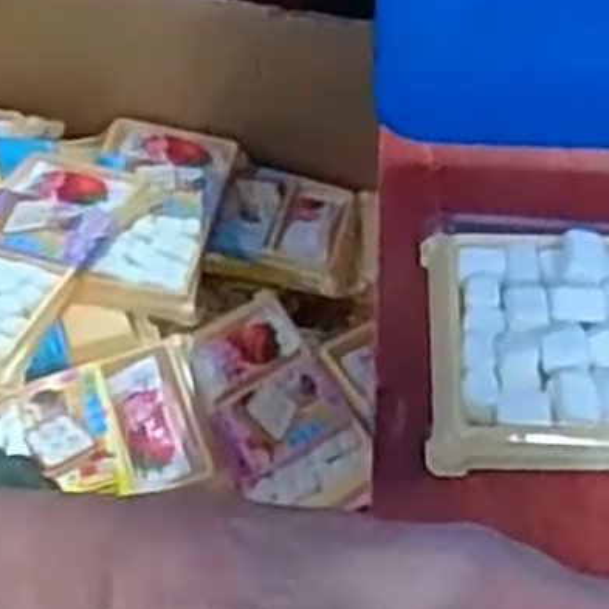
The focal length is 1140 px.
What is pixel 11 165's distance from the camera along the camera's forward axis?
1.997 ft

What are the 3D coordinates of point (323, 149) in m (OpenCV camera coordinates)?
(0.011, -0.086, 0.646)

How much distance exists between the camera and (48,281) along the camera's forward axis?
54.1 centimetres

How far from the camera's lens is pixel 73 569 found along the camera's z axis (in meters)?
0.203

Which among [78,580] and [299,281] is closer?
[78,580]

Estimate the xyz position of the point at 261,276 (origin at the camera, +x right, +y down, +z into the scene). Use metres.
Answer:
(-0.023, -0.015, 0.622)

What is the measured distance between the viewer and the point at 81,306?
1.856ft

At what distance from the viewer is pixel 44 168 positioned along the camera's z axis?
60.1 centimetres

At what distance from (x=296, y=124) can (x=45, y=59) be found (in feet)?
0.450

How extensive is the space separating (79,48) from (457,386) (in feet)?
1.230

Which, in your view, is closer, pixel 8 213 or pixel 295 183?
pixel 8 213

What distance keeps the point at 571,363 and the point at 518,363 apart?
0.015 metres

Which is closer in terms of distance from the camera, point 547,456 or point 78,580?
point 78,580

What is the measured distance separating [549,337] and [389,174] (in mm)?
91

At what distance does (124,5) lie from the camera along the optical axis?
0.591m

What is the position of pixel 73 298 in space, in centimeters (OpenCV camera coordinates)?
(-10.9, -0.3, 56.0)

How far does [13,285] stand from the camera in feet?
1.779

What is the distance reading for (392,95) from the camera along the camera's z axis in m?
0.365

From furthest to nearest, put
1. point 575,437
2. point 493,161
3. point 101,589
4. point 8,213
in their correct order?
1. point 8,213
2. point 493,161
3. point 575,437
4. point 101,589

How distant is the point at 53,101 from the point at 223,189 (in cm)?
11.3

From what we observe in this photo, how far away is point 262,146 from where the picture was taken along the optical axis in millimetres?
653

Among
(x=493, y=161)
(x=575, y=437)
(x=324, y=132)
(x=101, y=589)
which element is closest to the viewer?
(x=101, y=589)

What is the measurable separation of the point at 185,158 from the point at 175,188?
0.090 feet
